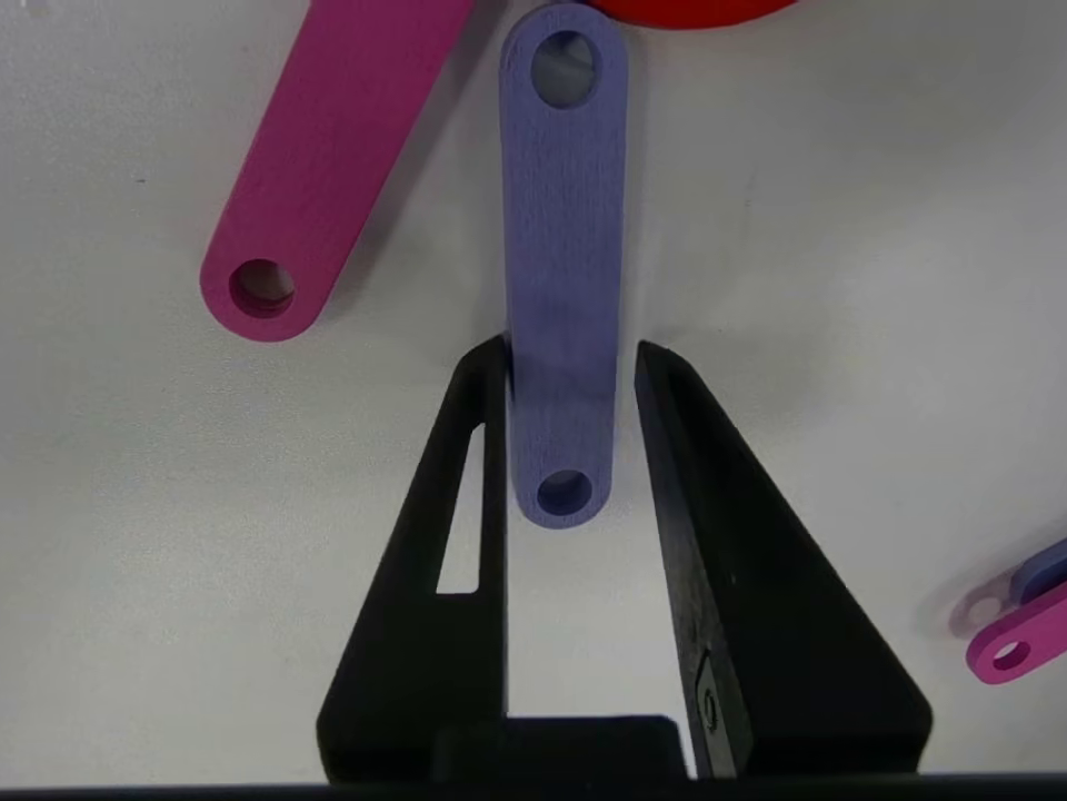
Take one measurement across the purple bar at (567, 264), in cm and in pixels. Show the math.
Real size: about 1.7 cm
Endpoints: (506, 264), (622, 264)
Apparent size = 622 - 506 = 116 px
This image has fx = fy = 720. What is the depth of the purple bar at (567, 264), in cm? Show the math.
Depth = focal length * real size / apparent size = 720 * 1.7 / 116 = 10.6 cm
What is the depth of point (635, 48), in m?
0.100
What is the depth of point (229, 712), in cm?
14.6
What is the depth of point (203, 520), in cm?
12.4
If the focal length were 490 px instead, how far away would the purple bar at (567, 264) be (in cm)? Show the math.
Depth = focal length * real size / apparent size = 490 * 1.7 / 116 = 7.2 cm
